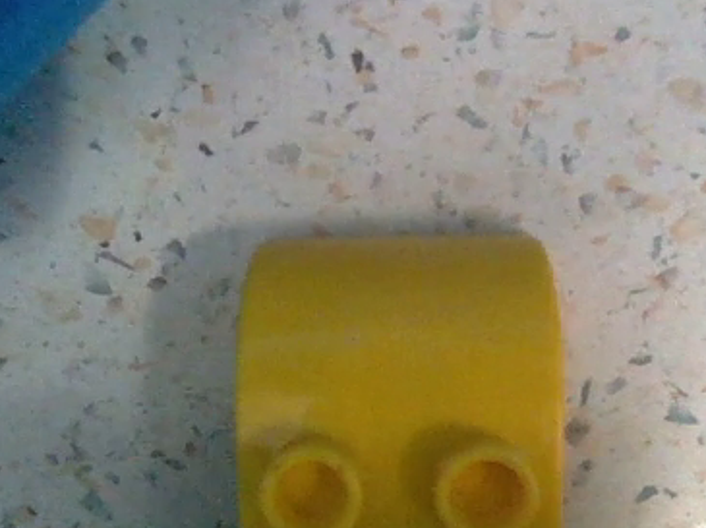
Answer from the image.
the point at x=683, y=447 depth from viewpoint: 8.7cm
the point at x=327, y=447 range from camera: 6.9cm
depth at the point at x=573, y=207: 8.7cm
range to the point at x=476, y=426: 7.0cm
